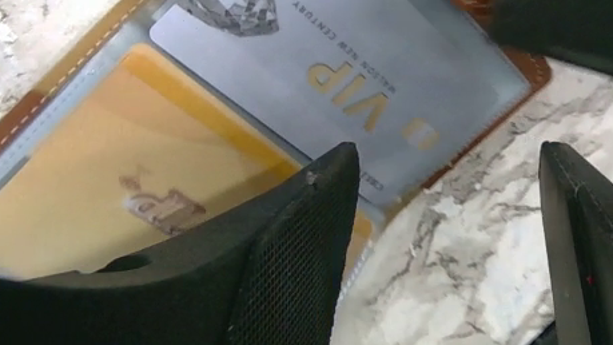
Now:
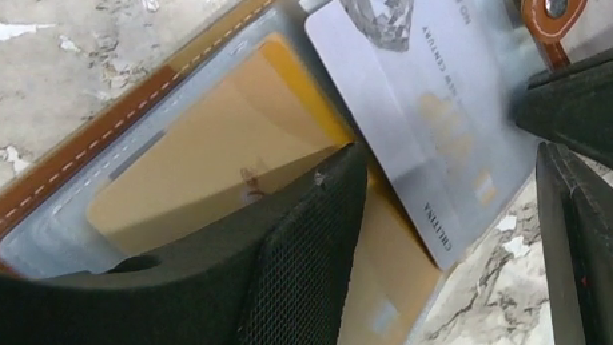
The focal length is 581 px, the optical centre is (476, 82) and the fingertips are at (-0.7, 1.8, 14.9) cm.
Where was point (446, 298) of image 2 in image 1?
[379, 265]
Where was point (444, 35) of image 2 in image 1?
[325, 4]
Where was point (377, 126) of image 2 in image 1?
[264, 106]
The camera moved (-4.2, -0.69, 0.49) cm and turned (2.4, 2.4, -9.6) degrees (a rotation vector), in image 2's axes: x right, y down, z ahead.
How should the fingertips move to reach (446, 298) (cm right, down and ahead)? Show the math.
Same point in image 1: (379, 265)
Lens distortion: small
Corrected for the turn = (379, 265) rotated by (-2.4, -2.4, 9.6) degrees = (320, 272)
Shift in x = 320 - 446 = -126 px
Pixels from centre = 320 - 476 = -156 px
Depth = (focal length * move right - pixels from centre * move ahead) / shift = (581 * (-4.2) - (-156) * 0.49) / (-126) = (-2440.2 - (-76.44)) / (-126) = -2363.76 / (-126) = 18.8 cm
Right of the camera = (x - centre x) * depth / focal length = (446 - 476) * 18.8 / 581 = -1.0 cm
Down from the camera = (y - centre y) * depth / focal length = (298 - 82) * 18.8 / 581 = 7.0 cm
From the fingertips = (right, down, depth) - fingertips = (-1.0, 7.0, 18.8) - (-0.7, 1.8, 14.9) = (-0.3, 5.2, 3.9) cm
Between the fingers? no
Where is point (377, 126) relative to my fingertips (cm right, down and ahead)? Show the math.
Same point in image 1: (264, 106)
Lens distortion: small
Corrected for the turn = (264, 106) rotated by (-2.4, -2.4, 9.6) degrees = (233, 92)
Shift in x = 233 - 377 = -144 px
Pixels from centre = 233 - 476 = -243 px
Depth = (focal length * move right - pixels from centre * move ahead) / shift = (581 * (-4.2) - (-243) * 0.49) / (-144) = (-2440.2 - (-119.07)) / (-144) = -2321.13 / (-144) = 16.1 cm
Right of the camera = (x - centre x) * depth / focal length = (377 - 476) * 16.1 / 581 = -2.7 cm
Down from the camera = (y - centre y) * depth / focal length = (126 - 82) * 16.1 / 581 = 1.2 cm
From the fingertips = (right, down, depth) - fingertips = (-2.7, 1.2, 16.1) - (-0.7, 1.8, 14.9) = (-2.0, -0.6, 1.2) cm
Between the fingers? maybe
